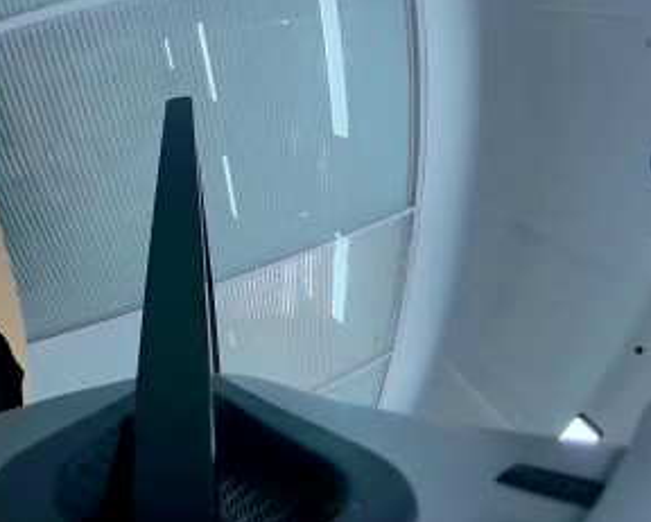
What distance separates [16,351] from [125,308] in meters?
0.71

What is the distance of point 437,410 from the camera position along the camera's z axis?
3.67 metres

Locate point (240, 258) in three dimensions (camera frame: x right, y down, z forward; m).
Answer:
(-0.340, -0.005, 1.386)

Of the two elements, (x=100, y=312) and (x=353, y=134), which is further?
(x=353, y=134)

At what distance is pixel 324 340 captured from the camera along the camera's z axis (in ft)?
6.61

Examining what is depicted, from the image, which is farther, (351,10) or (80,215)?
(351,10)

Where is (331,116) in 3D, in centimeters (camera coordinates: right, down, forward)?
(4.6, -56.4, 132.3)

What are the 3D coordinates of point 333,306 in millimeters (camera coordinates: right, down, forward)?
(45, 239, 1899)

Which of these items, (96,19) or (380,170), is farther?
(380,170)

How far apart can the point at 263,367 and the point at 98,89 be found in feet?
5.12

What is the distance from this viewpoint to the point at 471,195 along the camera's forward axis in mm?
2199

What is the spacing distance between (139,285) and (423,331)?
6.954ft

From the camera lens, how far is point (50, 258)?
907 mm

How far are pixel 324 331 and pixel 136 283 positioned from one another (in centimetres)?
110.5

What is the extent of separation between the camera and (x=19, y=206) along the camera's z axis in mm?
766

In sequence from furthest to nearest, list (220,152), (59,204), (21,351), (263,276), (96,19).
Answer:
(263,276), (220,152), (59,204), (96,19), (21,351)

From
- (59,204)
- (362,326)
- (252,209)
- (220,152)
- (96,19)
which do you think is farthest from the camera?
(362,326)

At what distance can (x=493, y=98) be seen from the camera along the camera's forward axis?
6.286 ft

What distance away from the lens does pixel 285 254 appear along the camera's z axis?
151.9cm

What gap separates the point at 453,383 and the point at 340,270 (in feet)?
7.43

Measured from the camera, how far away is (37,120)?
0.69m

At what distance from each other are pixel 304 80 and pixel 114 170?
763 mm

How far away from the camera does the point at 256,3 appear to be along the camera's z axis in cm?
93.7
